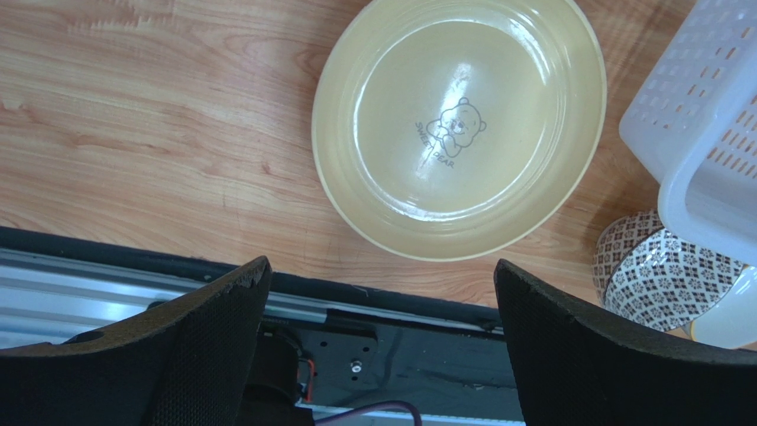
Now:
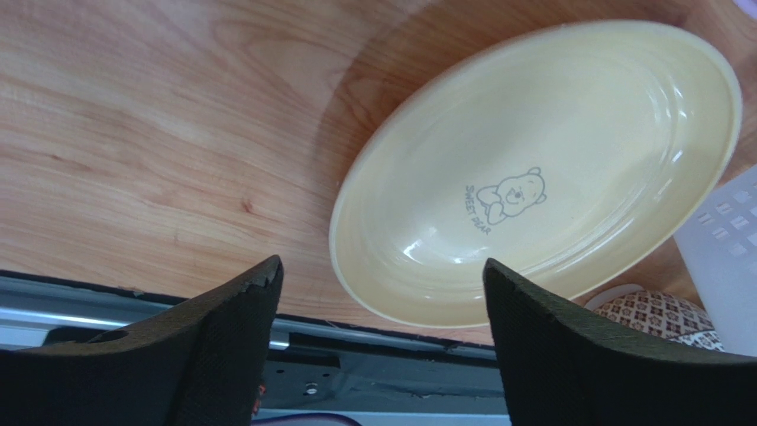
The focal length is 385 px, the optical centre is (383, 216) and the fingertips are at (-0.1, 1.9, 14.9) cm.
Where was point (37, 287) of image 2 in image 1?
[142, 261]
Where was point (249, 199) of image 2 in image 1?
[267, 162]
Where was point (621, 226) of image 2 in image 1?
[561, 139]
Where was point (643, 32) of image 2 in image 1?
out of view
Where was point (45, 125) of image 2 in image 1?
[145, 123]
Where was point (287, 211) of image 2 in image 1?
[294, 169]
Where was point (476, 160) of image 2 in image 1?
[414, 99]
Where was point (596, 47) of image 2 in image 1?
out of view
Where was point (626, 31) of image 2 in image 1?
out of view
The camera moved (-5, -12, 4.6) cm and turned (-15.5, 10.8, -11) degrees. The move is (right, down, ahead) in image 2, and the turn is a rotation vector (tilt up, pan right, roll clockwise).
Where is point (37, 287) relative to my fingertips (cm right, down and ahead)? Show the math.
Same point in image 1: (142, 261)
Lens distortion: small
Without the rotation = (142, 261) rotated by (15.5, -10.8, 11) degrees = (24, 92)
Parallax in y = 92 - 287 = -195 px
Pixels from centre = 92 - 216 = -124 px
Depth = (focal length × move down - pixels from centre × move ahead) / parallax = (385 × (-12) - (-124) × 4.6) / (-195) = (-4620 - (-570.4)) / (-195) = -4049.6 / (-195) = 20.8 cm
Right of the camera ≈ -19.0 cm
Down from the camera ≈ 3.9 cm
Offset = (right, down, depth) - fingertips = (-19.0, 3.9, 20.8) - (-0.1, 1.9, 14.9) = (-18.9, 2.0, 5.9) cm
Between the fingers? no
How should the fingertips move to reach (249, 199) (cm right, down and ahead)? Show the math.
Same point in image 1: (267, 162)
Lens distortion: small
Without the rotation = (267, 162) rotated by (15.5, -10.8, 11) degrees = (193, 6)
Parallax in y = 6 - 199 = -193 px
Pixels from centre = 6 - 216 = -210 px
Depth = (focal length × move down - pixels from centre × move ahead) / parallax = (385 × (-12) - (-210) × 4.6) / (-193) = (-4620 - (-966)) / (-193) = -3654 / (-193) = 18.9 cm
Right of the camera = (x - centre x) × depth / focal length = (249 - 383) × 18.9 / 385 = -6.6 cm
Down from the camera = (y - centre y) × depth / focal length = (199 - 216) × 18.9 / 385 = -0.8 cm
Offset = (right, down, depth) - fingertips = (-6.6, -0.8, 18.9) - (-0.1, 1.9, 14.9) = (-6.5, -2.7, 4.0) cm
Between the fingers? no
